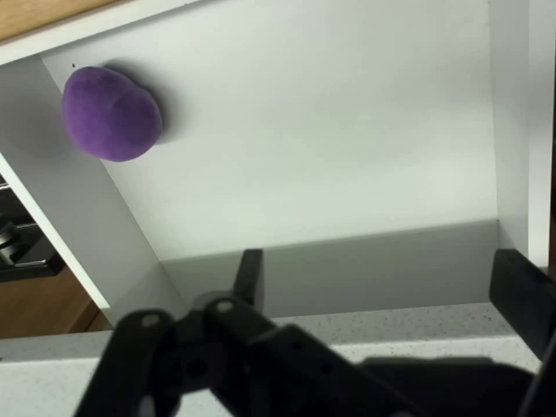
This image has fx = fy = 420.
- So which is further, point (358, 209) or point (522, 79)? Answer in JSON.
- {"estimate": "point (358, 209)"}
- Give me the depth of point (547, 303). In mm, please. Answer in JSON.
- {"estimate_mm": 123}
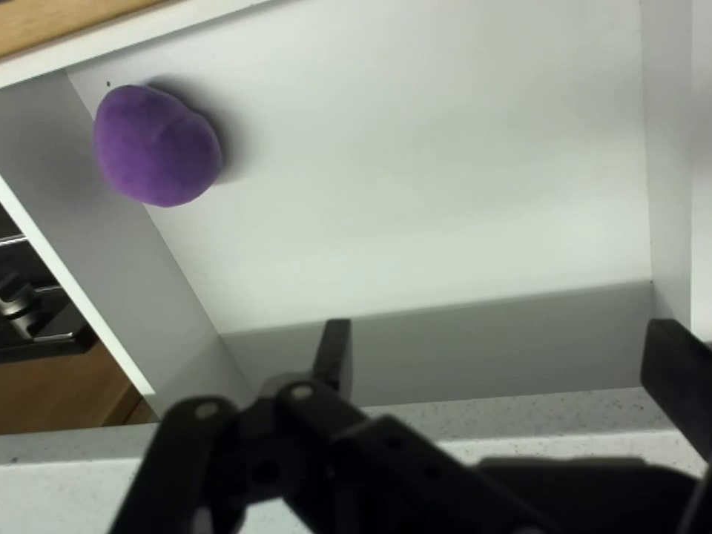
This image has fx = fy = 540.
- So which is further, point (564, 52) or point (392, 260)? Answer in JSON.
- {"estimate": "point (392, 260)"}
- Give me the depth of point (115, 276). In mm, please. Answer in JSON.
- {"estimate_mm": 400}
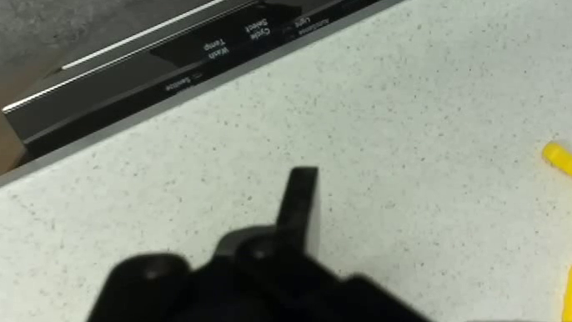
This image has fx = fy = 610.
- Give me the depth of point (418, 144). In mm, please. Answer in JSON.
- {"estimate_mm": 385}
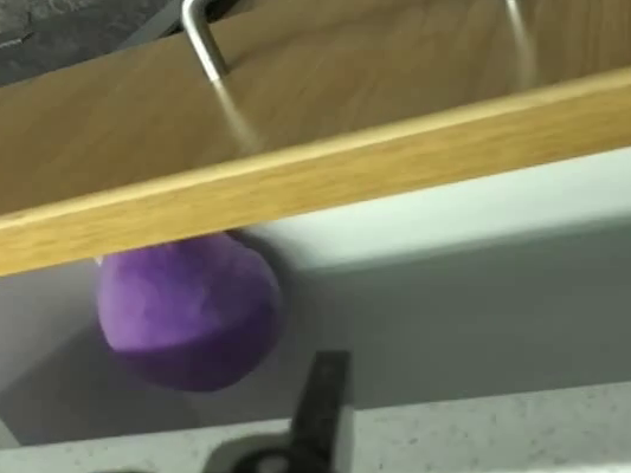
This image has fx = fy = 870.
- Give me the depth of point (478, 125). In mm, please. Answer in JSON.
- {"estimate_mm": 195}
